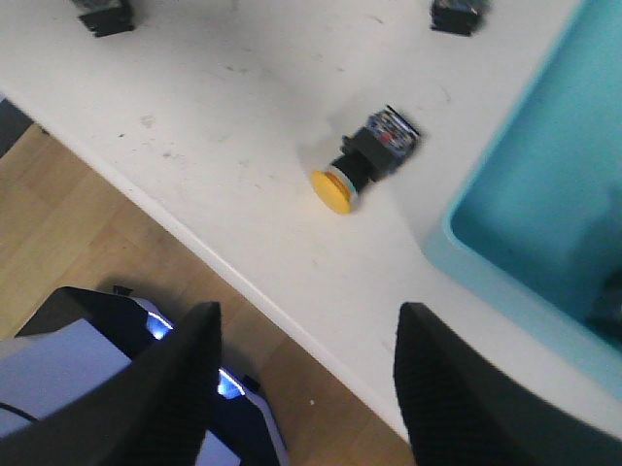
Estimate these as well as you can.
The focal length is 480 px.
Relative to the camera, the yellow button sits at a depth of 317 millimeters.
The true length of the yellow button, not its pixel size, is 37 millimeters.
